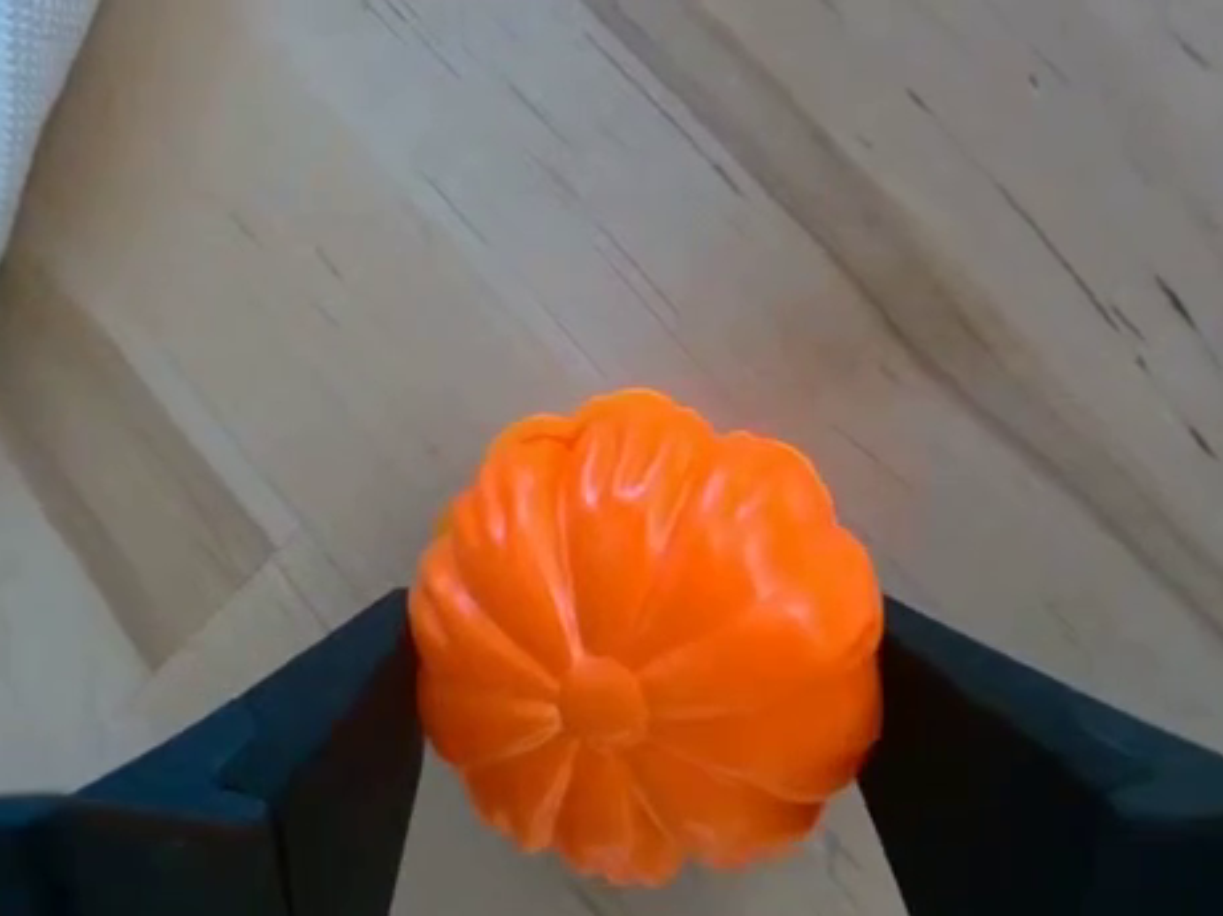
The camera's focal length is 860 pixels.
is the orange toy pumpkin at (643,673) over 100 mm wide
No.
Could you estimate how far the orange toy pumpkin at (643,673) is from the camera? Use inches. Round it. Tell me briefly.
The orange toy pumpkin at (643,673) has a depth from the camera of 3 in.
